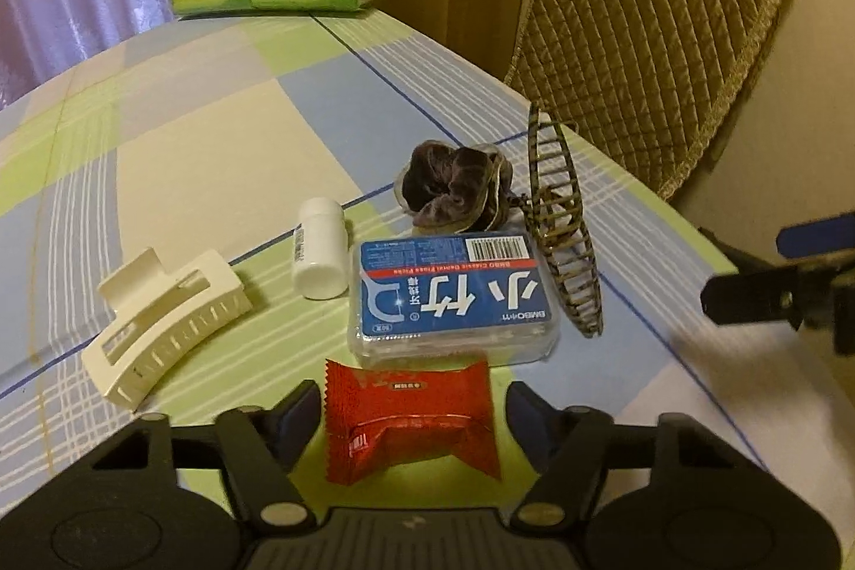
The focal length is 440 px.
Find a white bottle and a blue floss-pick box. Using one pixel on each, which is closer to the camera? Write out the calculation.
White bottle: at (318, 249), depth ≈ 19.5 cm
Blue floss-pick box: at (450, 296), depth ≈ 17.3 cm
Comparison: 17.3 < 19.5
Answer: blue floss-pick box
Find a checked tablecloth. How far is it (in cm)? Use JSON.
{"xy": [197, 143], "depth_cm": 27.8}
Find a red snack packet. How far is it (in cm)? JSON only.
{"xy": [409, 426], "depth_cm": 13.4}
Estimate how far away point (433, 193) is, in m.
0.208
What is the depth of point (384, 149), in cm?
27.2
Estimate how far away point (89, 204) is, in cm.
24.5
